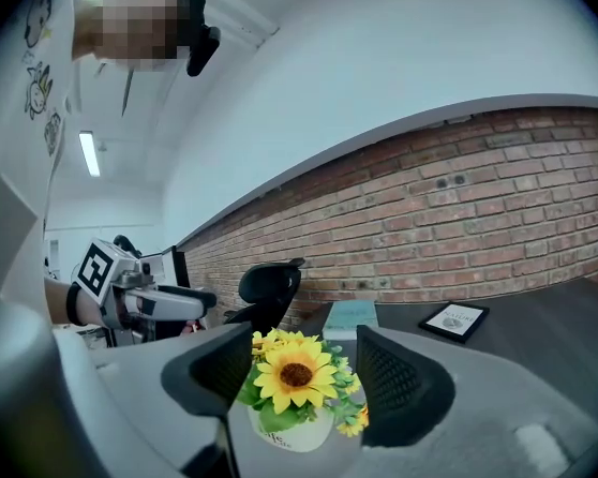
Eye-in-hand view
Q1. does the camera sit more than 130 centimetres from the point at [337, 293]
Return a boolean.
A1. False

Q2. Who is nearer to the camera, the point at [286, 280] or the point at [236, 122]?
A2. The point at [286, 280].

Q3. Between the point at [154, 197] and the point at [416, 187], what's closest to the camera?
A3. The point at [416, 187].

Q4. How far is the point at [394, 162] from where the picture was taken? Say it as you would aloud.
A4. Fifty-six centimetres.

